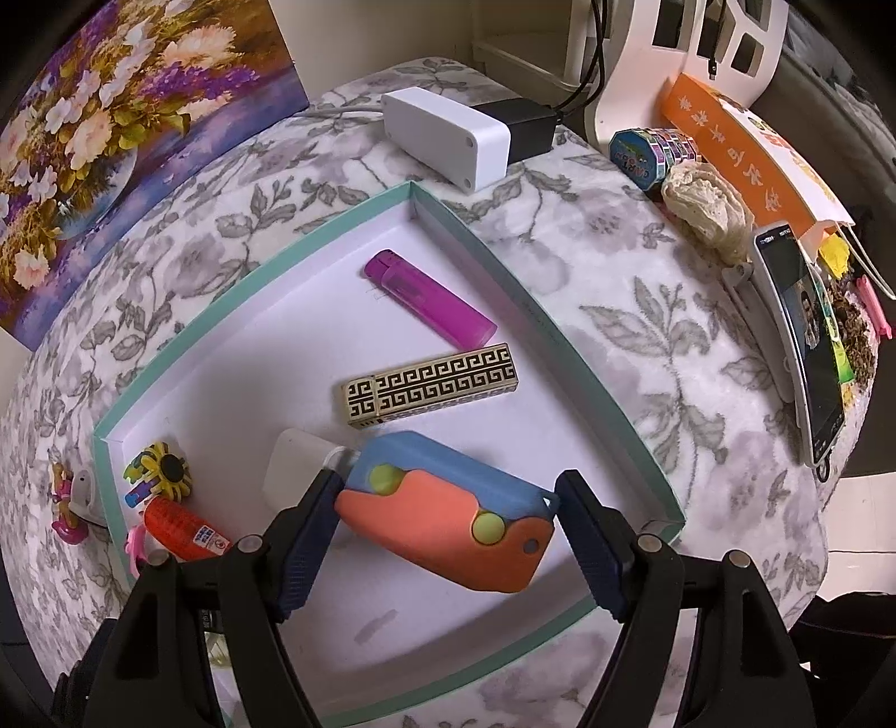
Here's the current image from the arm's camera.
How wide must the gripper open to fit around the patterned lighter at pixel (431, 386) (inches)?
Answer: ~0.9in
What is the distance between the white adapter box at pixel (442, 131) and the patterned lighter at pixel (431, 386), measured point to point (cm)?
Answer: ~16.6cm
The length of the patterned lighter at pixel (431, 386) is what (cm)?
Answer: ~8.1cm
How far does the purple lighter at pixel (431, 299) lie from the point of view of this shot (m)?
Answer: ~0.171m
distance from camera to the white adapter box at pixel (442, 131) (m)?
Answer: ~0.178m
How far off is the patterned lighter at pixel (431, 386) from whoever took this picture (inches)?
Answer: ~6.0in
